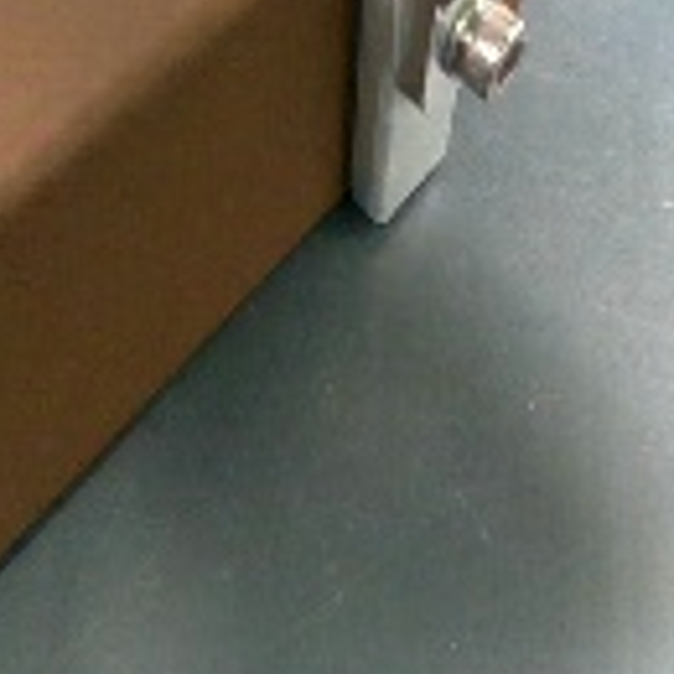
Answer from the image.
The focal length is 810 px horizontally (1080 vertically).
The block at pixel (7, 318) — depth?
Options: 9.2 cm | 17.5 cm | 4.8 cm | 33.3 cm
9.2 cm
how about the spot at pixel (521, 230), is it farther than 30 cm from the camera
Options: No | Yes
No
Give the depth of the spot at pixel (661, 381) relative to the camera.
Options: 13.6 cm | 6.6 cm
13.6 cm
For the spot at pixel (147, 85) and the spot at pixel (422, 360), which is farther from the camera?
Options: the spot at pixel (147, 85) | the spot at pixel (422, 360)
the spot at pixel (422, 360)
